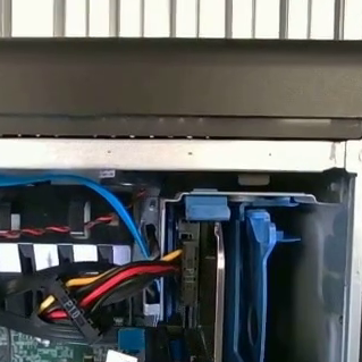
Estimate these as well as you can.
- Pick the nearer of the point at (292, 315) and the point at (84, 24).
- The point at (292, 315), I think.
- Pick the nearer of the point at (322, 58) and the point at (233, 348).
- The point at (322, 58), I think.
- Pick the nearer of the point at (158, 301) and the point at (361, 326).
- The point at (361, 326), I think.
